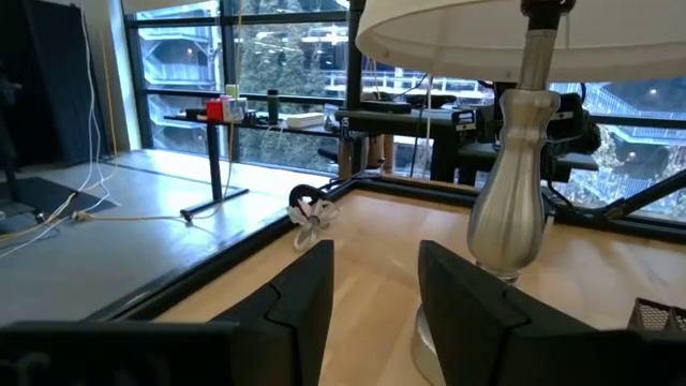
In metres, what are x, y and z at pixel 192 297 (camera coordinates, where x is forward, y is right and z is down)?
(0.402, -0.179, 0.118)

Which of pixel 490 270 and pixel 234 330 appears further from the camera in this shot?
pixel 490 270

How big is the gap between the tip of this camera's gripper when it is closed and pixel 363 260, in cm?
39.4

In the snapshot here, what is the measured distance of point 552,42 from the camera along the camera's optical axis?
231 millimetres

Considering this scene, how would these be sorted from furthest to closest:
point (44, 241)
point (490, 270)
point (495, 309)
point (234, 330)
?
1. point (44, 241)
2. point (490, 270)
3. point (495, 309)
4. point (234, 330)

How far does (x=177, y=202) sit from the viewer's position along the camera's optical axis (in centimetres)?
297.9

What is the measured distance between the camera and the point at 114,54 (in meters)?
4.01

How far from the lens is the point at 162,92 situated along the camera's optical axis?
4.20 m

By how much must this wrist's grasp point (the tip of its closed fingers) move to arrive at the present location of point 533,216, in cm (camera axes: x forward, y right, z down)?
(16.0, 13.6, -0.4)

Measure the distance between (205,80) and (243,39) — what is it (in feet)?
2.29

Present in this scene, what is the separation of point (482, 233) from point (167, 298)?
338mm

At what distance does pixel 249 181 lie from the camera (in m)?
3.60

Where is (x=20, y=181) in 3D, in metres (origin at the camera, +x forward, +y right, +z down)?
(3.436, -3.253, -0.148)

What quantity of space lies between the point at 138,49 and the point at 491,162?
15.221 ft

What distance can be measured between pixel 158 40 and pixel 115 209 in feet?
7.54

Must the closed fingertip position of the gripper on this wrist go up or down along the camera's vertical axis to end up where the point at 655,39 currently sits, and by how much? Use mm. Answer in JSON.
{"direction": "up", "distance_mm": 136}

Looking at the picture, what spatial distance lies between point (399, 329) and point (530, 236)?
0.16 meters

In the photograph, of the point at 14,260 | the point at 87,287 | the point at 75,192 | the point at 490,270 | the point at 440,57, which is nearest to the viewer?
the point at 490,270

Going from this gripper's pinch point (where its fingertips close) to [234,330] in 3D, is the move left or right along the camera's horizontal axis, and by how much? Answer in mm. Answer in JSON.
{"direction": "left", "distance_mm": 22}

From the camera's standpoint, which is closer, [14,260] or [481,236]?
[481,236]

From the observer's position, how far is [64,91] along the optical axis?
383.3 centimetres

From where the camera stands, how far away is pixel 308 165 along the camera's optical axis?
365.4 cm

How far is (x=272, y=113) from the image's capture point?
255.0 cm

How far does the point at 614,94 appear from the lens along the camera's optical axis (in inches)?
93.09

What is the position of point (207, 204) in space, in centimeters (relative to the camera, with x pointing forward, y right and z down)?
(289.1, -115.8, 6.4)

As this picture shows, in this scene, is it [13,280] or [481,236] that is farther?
[13,280]

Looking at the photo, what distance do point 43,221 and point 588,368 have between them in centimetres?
342.8
